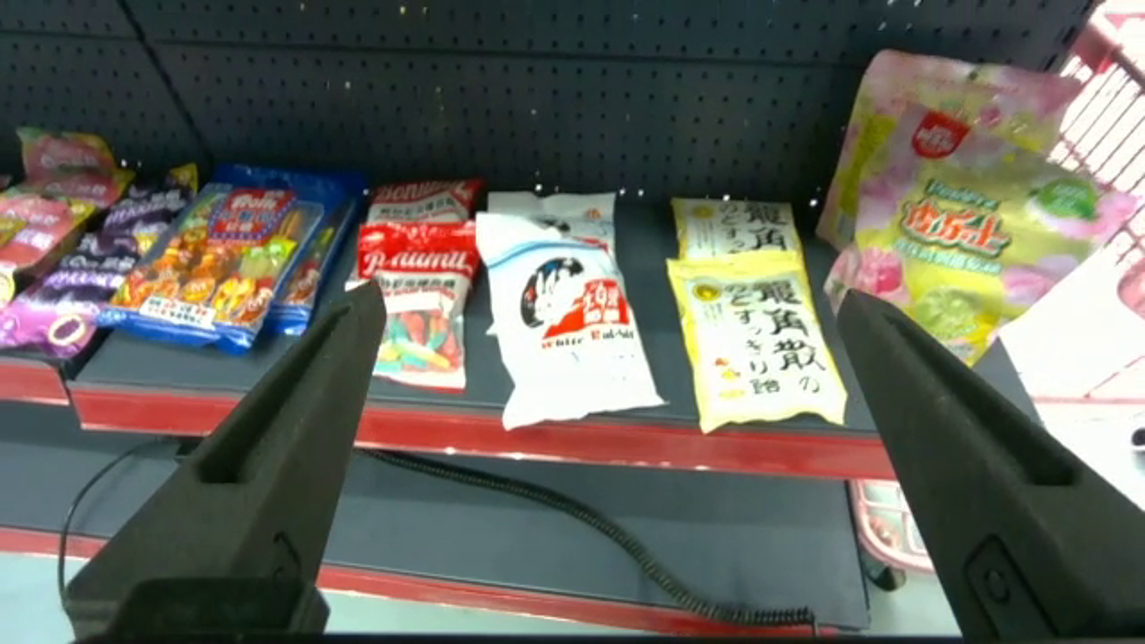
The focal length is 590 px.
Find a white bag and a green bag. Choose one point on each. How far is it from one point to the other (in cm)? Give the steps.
White bag: pixel (564, 313), depth ≈ 51.7 cm
Green bag: pixel (966, 197), depth ≈ 45.3 cm
Gap across the image ≈ 32.2 cm
Depth gap = 51.7 - 45.3 = 6.4 cm
Straight-line distance = √(gap across the image² + depth gap²) = √(32.2² + 6.4²) = 32.8 cm
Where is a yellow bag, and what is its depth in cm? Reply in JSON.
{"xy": [752, 331], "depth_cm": 53.1}
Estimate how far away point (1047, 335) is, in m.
0.891
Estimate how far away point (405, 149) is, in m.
0.655
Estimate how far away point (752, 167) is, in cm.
62.8
